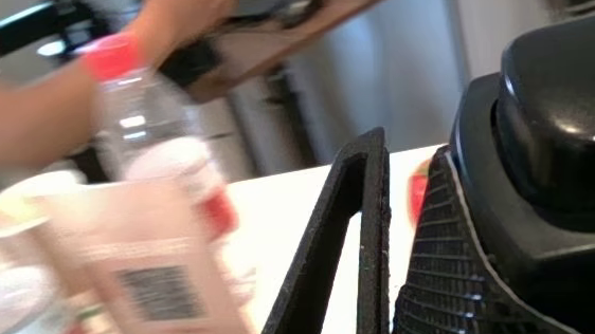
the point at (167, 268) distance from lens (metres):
0.421
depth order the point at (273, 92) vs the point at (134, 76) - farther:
point at (273, 92)
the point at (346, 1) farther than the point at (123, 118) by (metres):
0.805
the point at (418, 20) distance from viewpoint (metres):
1.782
